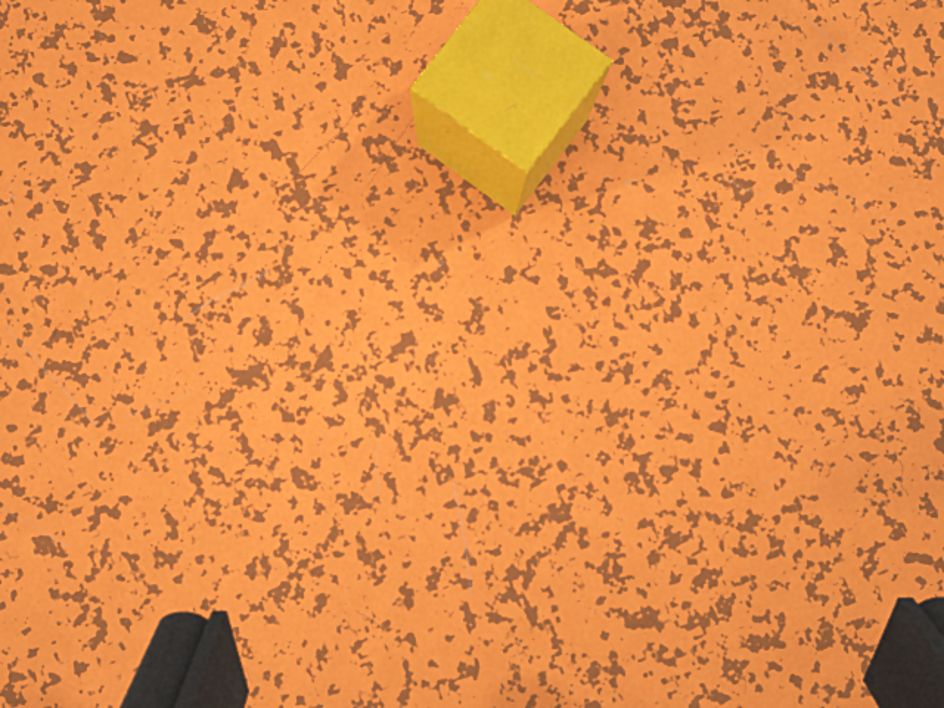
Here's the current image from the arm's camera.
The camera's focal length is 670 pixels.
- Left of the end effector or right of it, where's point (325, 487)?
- Left, no doubt.
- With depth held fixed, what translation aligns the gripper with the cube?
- 5mm to the left and 69mm up.
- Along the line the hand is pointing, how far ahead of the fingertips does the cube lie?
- 85mm or so.
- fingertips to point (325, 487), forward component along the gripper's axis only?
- Looks like 62mm.
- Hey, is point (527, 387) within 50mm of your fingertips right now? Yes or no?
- no
